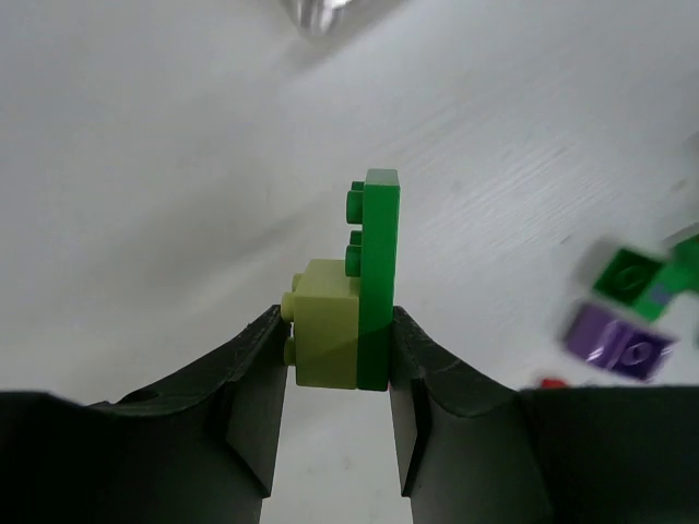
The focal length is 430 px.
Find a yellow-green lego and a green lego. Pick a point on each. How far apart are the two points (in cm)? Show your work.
Yellow-green lego: pixel (321, 305), depth ~ 12.0 cm
Green lego: pixel (637, 281), depth ~ 22.9 cm
Difference across the image ~ 16.3 cm
Depth difference = 22.9 - 12.0 = 10.9 cm
Total distance = sqrt(difference across the image**2 + depth difference**2) = sqrt(16.3**2 + 10.9**2) = 19.6 cm
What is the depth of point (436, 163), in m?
0.210
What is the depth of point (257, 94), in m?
0.188
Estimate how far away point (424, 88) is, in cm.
19.8
